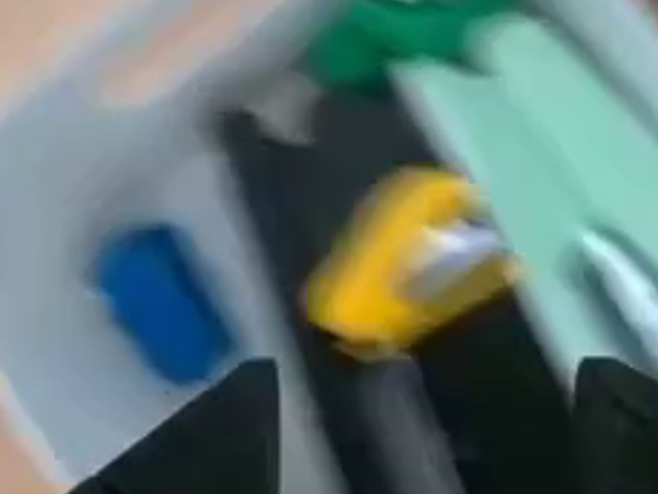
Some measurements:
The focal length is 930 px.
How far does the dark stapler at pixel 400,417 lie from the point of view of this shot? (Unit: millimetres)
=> About 196 millimetres.
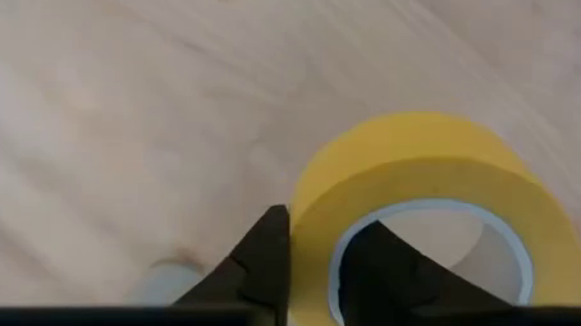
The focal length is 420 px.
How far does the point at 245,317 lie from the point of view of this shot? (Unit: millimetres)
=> About 35 millimetres.
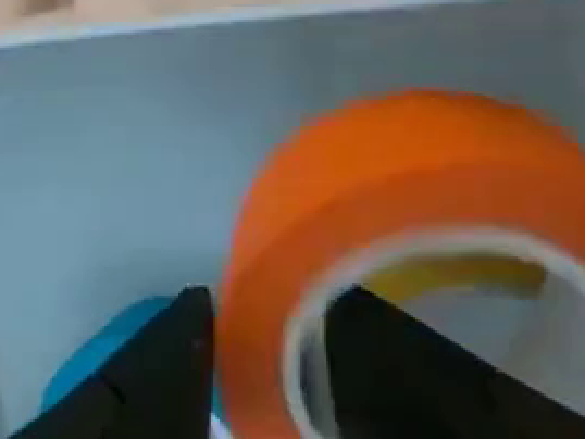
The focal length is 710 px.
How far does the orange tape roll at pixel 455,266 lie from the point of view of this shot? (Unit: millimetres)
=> About 106 millimetres.
